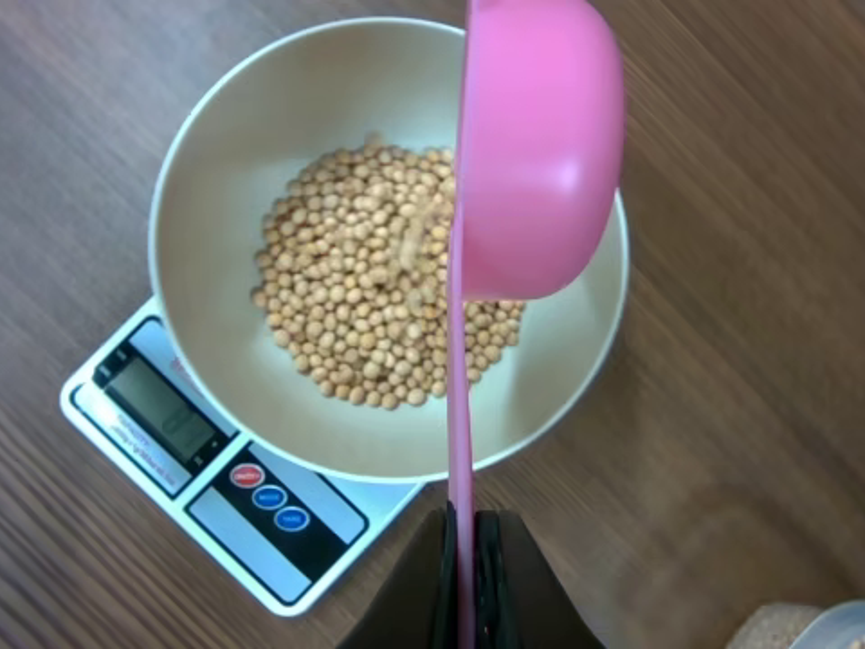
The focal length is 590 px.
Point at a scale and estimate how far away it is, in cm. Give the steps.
Position in the image: (285, 521)
Endpoints: (112, 336), (358, 558)
Size in the image = sqrt((358 - 112)^2 + (558 - 336)^2) = 331 px
Actual size ≈ 15.3 cm
Distance = focal length * actual size / size in the image = 590 * 15.3 / 331 = 27.3 cm
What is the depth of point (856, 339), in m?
0.342
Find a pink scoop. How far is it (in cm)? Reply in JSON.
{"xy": [541, 118], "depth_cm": 11.0}
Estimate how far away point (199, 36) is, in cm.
30.5
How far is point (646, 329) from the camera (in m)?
0.323
